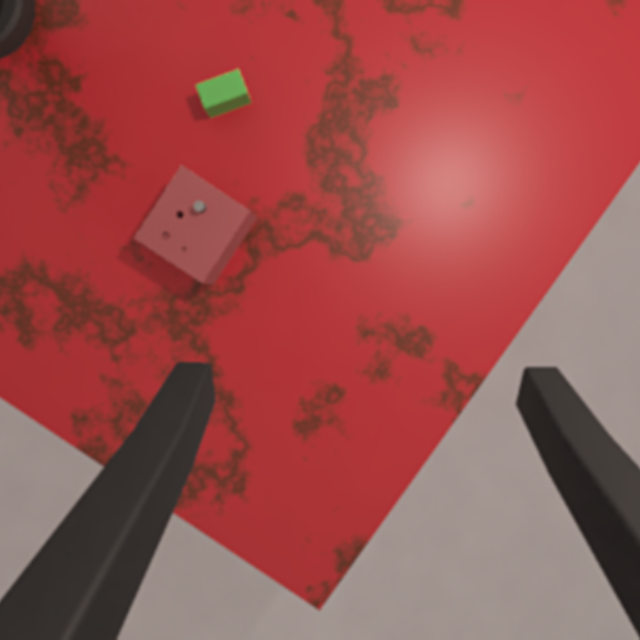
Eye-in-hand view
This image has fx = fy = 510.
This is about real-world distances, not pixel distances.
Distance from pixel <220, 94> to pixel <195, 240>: 12 centimetres
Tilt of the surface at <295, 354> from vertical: 90°
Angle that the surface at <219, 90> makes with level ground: 1°
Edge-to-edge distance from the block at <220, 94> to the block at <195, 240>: 5 centimetres
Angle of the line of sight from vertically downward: 3°
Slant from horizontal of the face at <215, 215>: 1°
